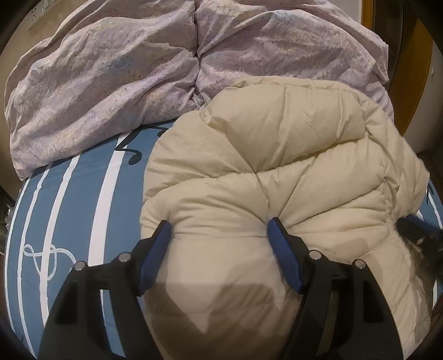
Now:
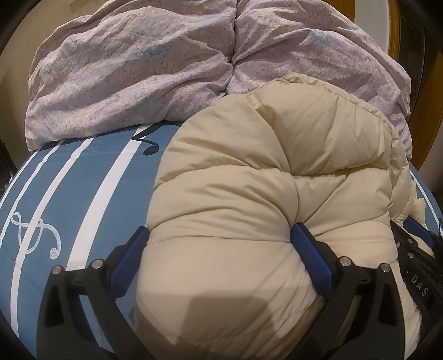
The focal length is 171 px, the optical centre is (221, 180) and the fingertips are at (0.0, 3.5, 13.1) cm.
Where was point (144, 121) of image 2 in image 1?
[124, 130]
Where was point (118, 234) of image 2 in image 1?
[124, 244]
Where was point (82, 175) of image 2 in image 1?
[78, 195]
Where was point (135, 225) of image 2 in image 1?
[136, 234]
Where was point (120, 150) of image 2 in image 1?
[107, 164]
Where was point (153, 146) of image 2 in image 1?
[136, 154]
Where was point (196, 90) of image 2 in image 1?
[166, 92]
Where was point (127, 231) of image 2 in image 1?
[130, 240]
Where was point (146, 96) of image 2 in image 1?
[120, 108]
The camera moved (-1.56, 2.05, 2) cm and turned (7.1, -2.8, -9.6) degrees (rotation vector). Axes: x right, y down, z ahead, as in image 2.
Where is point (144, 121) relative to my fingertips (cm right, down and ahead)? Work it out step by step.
Same point in image 1: (124, 130)
Lens distortion: too large to triangulate
Depth ≈ 28.2 cm
Right of the camera ≈ -14.2 cm
Down from the camera ≈ -11.0 cm
Offset = (right, down, depth) - fingertips = (-14.2, -11.0, 28.2) - (0.0, 3.5, 13.1) = (-14.2, -14.5, 15.1) cm
Between the fingers? no
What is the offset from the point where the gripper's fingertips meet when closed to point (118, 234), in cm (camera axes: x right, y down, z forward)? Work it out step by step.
Same point in image 1: (124, 244)
Lens distortion: noticeable, but triangulation still works here
Without the rotation = (124, 244) rotated by (-7.1, 2.8, 9.6) degrees = (119, 250)
Disparity in y = 250 - 234 = 16 px
Pixels from centre = 250 - 180 = 70 px
Depth = (focal length × move down - pixels from centre × move ahead) / disparity = (171 × 2.05 - 70 × 2) / 16 = (350.55 - 140) / 16 = 210.55 / 16 = 13.2 cm
Right of the camera ≈ -9.5 cm
Down from the camera ≈ 4.9 cm
Offset = (right, down, depth) - fingertips = (-9.5, 4.9, 13.2) - (0.0, 3.5, 13.1) = (-9.5, 1.4, 0.1) cm
Between the fingers? no
